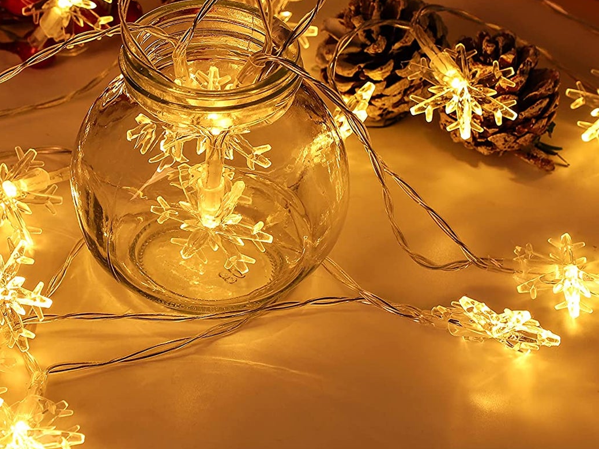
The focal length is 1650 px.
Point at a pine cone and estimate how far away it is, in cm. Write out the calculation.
Location: (527, 96)
Edges: (505, 31), (525, 159)
Span in pixels = √((525 - 505)² + (159 - 31)²) = 130 px
Real span ≈ 4.7 cm
Distance = focal length · real span / span in pixels = 1650 · 4.7 / 130 = 59.7 cm
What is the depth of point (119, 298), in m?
0.553
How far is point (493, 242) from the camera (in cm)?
57.8
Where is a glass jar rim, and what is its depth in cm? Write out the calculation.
Location: (214, 19)
Edges: (121, 51), (299, 57)
Span in pixels = √((299 - 121)² + (57 - 51)²) = 178 px
Real span ≈ 5.6 cm
Distance = focal length · real span / span in pixels = 1650 · 5.6 / 178 = 51.9 cm
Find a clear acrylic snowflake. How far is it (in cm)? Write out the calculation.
Location: (198, 134)
Edges: (127, 134), (270, 145)
Span in pixels = √((270 - 127)² + (145 - 134)²) = 143 px
Real span ≈ 4.6 cm
Distance = focal length · real span / span in pixels = 1650 · 4.6 / 143 = 53.1 cm
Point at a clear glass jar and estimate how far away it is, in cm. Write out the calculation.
Location: (208, 166)
Edges: (183, 2), (231, 309)
Span in pixels = √((231 - 183)² + (309 - 2)²) = 311 px
Real span ≈ 10.2 cm
Distance = focal length · real span / span in pixels = 1650 · 10.2 / 311 = 54.1 cm
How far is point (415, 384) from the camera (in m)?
0.531
